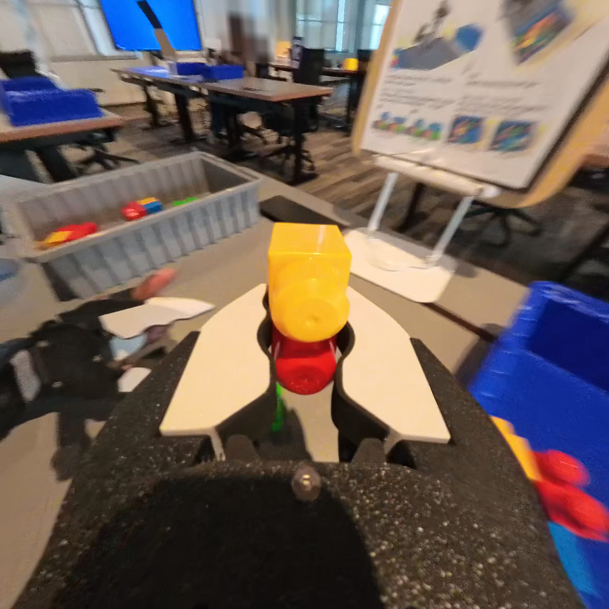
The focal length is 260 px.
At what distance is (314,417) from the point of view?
30.5 cm

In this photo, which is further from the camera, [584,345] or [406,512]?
[584,345]

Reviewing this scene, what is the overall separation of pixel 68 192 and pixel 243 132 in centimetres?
376.5

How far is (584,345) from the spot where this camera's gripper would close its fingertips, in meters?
0.392

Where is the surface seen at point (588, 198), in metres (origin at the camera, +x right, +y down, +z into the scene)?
(2.806, -1.048, 2.524)

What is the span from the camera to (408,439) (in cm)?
6.2

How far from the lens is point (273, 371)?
79mm

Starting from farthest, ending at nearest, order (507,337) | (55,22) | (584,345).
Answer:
(55,22), (584,345), (507,337)

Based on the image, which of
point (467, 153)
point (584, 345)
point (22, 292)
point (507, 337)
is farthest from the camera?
point (22, 292)

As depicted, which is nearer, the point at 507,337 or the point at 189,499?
the point at 189,499

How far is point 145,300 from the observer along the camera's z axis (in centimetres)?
23.2

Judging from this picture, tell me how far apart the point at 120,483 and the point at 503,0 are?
21.97 inches

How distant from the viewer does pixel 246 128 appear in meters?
3.389

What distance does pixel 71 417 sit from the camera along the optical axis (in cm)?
30.2

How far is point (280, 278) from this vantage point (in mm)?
90

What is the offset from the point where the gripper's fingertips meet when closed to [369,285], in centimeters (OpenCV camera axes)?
(11.8, -2.7, 32.3)

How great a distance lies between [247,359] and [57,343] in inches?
9.46

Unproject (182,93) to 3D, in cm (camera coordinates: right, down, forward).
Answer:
(-136.3, -236.6, 286.3)

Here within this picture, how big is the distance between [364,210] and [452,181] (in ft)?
6.768

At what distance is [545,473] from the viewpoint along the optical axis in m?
0.240

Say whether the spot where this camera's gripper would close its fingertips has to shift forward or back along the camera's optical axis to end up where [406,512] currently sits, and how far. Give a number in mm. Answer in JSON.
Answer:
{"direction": "back", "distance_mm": 98}

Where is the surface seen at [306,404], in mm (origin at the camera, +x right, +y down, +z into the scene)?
(3, 124, 315)

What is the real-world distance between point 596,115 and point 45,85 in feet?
8.202

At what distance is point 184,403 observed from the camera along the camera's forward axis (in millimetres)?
68

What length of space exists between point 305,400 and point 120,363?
0.204m

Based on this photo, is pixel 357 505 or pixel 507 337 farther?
pixel 507 337

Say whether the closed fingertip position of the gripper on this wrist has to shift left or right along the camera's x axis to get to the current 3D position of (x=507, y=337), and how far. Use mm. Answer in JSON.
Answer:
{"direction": "right", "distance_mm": 210}
